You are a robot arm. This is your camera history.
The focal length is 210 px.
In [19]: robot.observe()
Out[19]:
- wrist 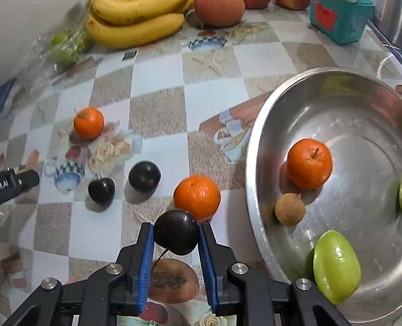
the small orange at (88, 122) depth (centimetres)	20.8
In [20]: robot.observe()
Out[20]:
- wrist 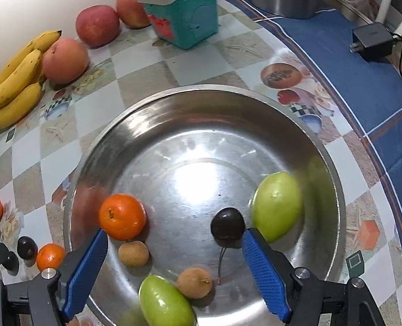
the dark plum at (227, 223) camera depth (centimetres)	15.5
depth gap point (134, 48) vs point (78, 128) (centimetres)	4.3
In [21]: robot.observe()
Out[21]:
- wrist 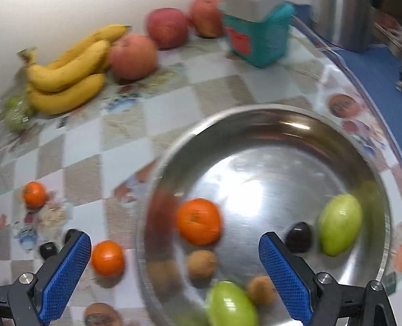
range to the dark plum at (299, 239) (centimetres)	15.6
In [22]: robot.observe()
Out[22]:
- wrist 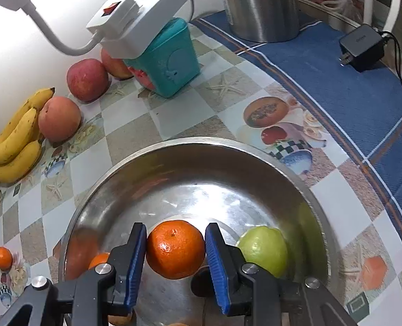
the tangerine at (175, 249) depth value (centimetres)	10.9
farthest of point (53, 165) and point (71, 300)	point (53, 165)
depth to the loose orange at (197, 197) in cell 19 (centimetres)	15.2
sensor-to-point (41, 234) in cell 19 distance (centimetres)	19.3
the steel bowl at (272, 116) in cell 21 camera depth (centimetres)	20.1
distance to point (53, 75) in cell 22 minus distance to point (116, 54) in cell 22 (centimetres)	12.7
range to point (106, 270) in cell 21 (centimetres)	16.2
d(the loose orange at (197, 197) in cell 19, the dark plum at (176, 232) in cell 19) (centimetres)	4.5
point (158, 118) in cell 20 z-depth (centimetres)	19.7
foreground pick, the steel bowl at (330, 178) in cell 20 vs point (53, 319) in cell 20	point (53, 319) in cell 20
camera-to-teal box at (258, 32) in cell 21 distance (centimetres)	21.6
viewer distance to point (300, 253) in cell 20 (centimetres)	15.6
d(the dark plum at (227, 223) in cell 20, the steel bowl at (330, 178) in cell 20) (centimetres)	9.1
